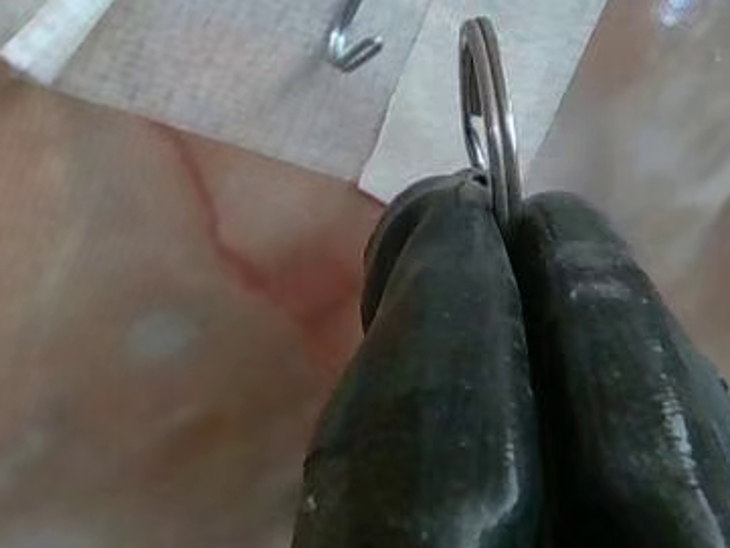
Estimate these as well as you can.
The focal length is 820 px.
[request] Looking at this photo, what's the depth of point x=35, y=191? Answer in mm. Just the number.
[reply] 124
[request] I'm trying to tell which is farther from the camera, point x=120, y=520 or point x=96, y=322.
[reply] point x=120, y=520
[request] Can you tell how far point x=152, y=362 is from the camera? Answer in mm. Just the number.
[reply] 150
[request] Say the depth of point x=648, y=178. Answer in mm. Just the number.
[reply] 170
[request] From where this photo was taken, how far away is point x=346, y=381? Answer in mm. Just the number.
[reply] 65
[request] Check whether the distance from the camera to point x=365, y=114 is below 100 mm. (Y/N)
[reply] N.
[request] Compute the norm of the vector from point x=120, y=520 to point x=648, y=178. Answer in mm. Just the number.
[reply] 126
